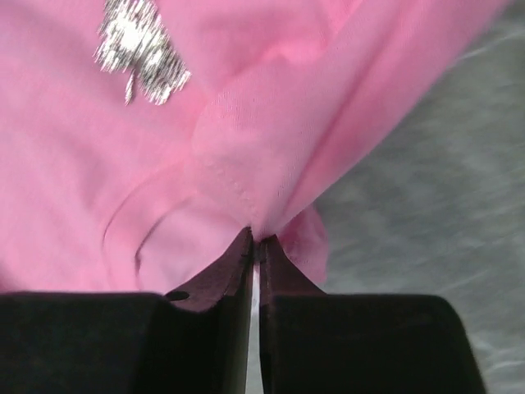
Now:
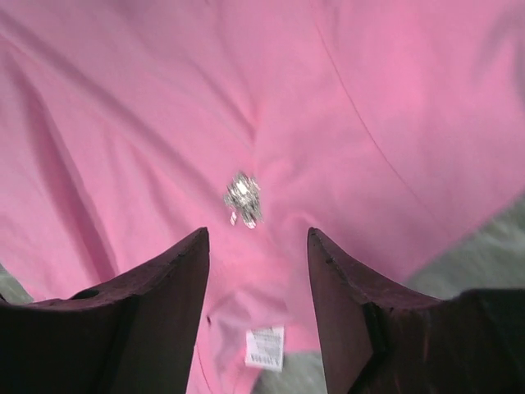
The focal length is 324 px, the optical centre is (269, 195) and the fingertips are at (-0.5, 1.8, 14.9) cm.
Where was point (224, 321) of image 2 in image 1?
[164, 260]
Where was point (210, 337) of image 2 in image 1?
[140, 285]
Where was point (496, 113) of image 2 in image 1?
out of view
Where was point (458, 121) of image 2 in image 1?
out of view
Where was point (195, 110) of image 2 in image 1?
out of view
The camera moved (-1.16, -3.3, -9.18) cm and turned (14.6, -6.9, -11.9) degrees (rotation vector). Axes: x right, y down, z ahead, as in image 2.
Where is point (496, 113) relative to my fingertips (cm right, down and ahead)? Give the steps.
In image 1: out of view, so can't triangulate
Depth ≈ 18.4 cm
Right of the camera ≈ 13.1 cm
Down from the camera ≈ -4.7 cm
From the fingertips = (right, down, depth) - fingertips = (13.1, -4.7, 18.4) - (-0.5, 1.8, 14.9) = (13.6, -6.5, 3.5) cm
Between the fingers? no
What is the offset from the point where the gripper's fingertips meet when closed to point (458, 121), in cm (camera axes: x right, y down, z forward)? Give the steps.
In image 1: out of view, so can't triangulate
Depth ≈ 19.0 cm
Right of the camera = (x - centre x) × depth / focal length = (458 - 269) × 19.0 / 324 = 11.1 cm
Down from the camera = (y - centre y) × depth / focal length = (121 - 195) × 19.0 / 324 = -4.3 cm
From the fingertips = (right, down, depth) - fingertips = (11.1, -4.3, 19.0) - (-0.5, 1.8, 14.9) = (11.6, -6.1, 4.1) cm
Between the fingers? no
